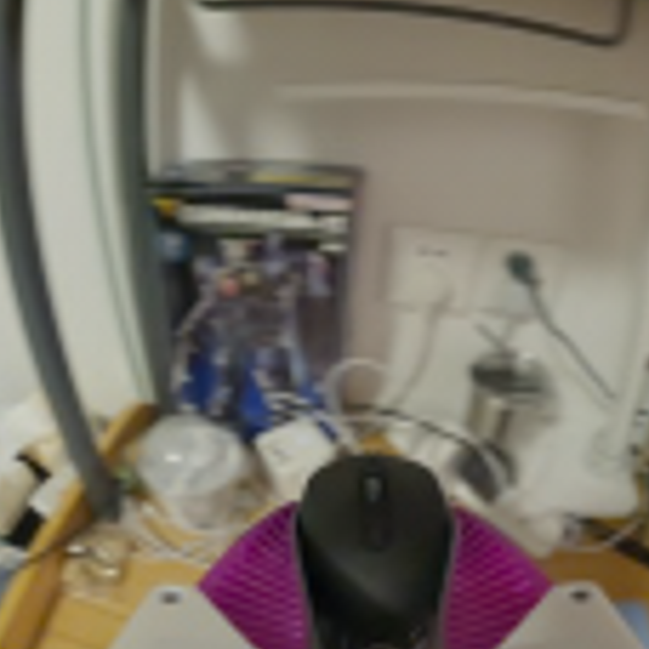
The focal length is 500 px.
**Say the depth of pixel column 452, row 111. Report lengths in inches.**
Seen from the camera, pixel column 452, row 111 lies at a depth of 18.6 in.

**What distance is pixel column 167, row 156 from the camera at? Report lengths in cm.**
In camera coordinates, pixel column 167, row 156 has a depth of 55.3 cm.

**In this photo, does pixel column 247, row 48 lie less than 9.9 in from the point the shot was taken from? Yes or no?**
No.

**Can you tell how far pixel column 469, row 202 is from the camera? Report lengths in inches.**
The camera is separated from pixel column 469, row 202 by 20.4 in.

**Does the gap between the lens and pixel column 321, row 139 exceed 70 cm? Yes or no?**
No.

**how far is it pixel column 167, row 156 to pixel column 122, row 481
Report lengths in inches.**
Pixel column 122, row 481 lies at a distance from pixel column 167, row 156 of about 15.5 in.

